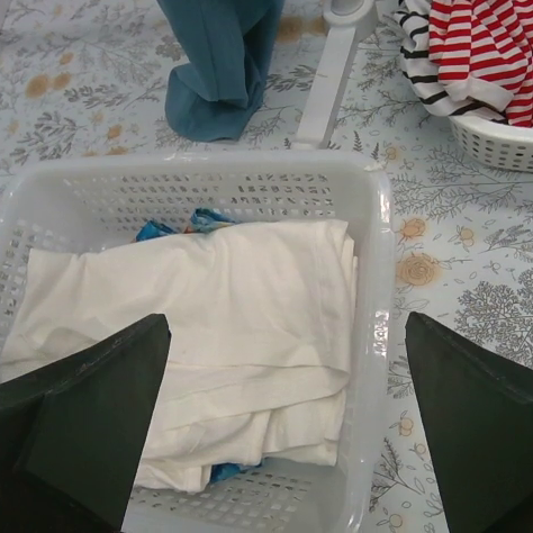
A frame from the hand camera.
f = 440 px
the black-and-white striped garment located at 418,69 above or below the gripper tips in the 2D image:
Above.
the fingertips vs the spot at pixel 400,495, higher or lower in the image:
Higher.
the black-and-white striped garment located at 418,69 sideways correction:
94 millimeters right.
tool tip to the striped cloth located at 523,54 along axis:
228 millimeters.
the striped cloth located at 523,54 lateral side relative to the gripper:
Right.
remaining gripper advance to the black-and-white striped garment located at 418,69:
236 millimeters.
